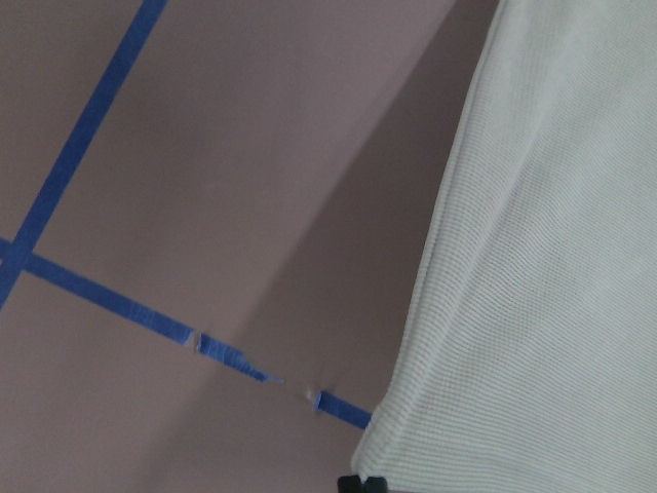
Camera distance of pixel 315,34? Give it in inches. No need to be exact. 10 inches
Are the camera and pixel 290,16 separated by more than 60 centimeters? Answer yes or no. no
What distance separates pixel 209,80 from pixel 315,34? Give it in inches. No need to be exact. 2 inches
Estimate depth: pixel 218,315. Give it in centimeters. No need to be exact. 25 centimeters
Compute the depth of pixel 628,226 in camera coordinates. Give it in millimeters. 267 millimeters
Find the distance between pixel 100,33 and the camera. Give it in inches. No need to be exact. 9 inches
